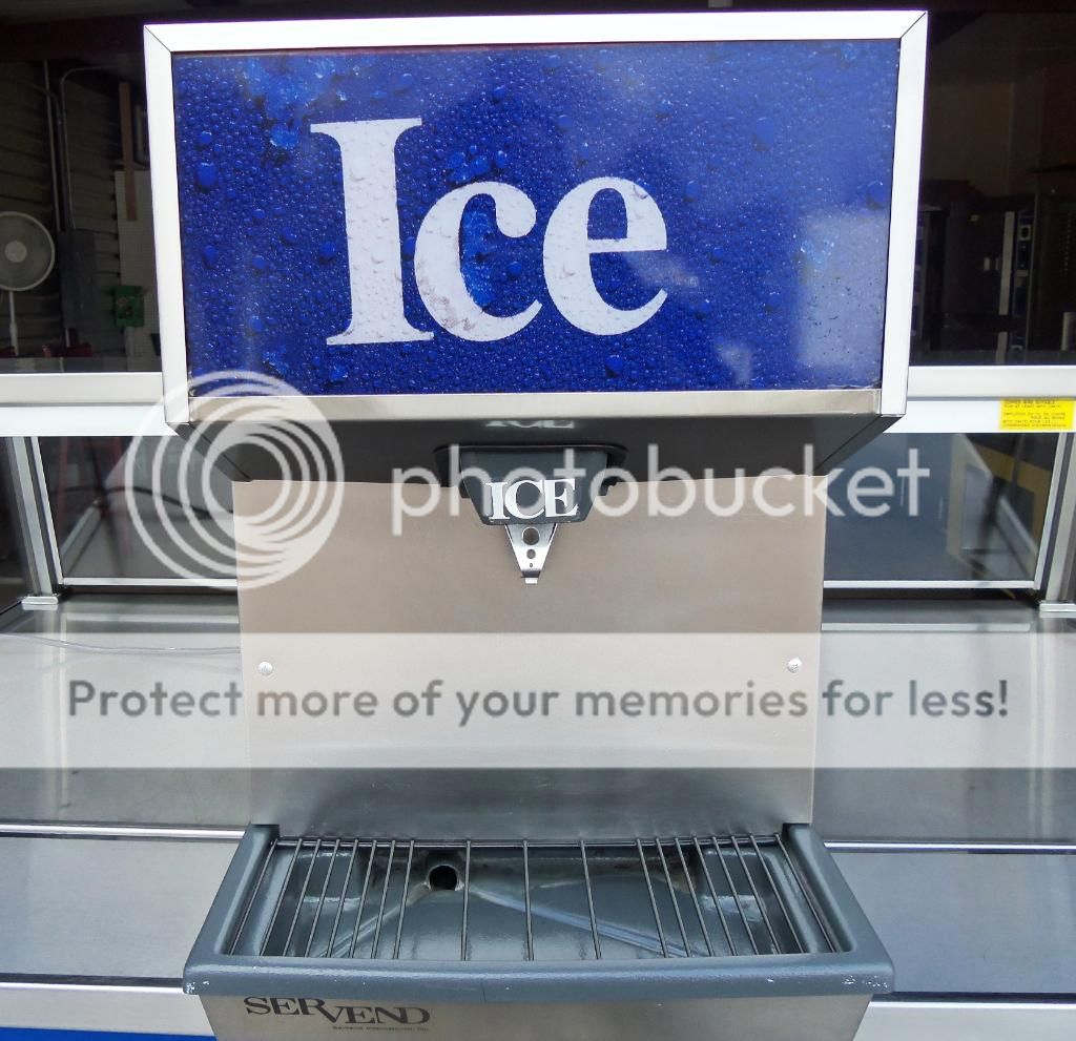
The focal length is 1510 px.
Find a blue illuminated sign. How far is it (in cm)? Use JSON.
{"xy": [538, 217], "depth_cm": 104.9}
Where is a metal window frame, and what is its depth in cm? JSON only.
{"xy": [547, 33], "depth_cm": 103.6}
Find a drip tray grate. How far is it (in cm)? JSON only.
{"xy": [529, 899], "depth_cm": 123.3}
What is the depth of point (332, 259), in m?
1.06
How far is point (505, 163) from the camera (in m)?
1.05
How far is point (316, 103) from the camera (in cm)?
104.1
